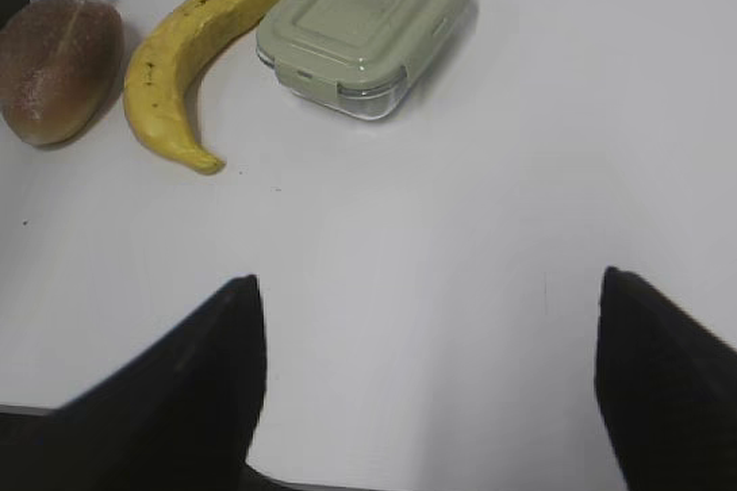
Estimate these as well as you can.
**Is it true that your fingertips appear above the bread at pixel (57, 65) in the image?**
No.

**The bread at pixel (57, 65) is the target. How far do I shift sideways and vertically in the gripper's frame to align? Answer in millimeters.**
It's 226 mm left and 33 mm down in the gripper's frame.

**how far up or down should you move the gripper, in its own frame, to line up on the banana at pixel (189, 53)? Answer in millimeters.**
It's 35 mm down in the gripper's frame.

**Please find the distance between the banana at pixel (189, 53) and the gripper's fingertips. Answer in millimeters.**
My estimate: 389 mm.

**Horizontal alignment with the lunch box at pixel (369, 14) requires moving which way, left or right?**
The answer is left.

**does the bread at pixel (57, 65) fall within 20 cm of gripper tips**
no

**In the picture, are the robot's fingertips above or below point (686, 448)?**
In the picture, the robot's fingertips are above point (686, 448).

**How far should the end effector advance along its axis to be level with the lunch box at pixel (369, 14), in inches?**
Still 12.8 in.

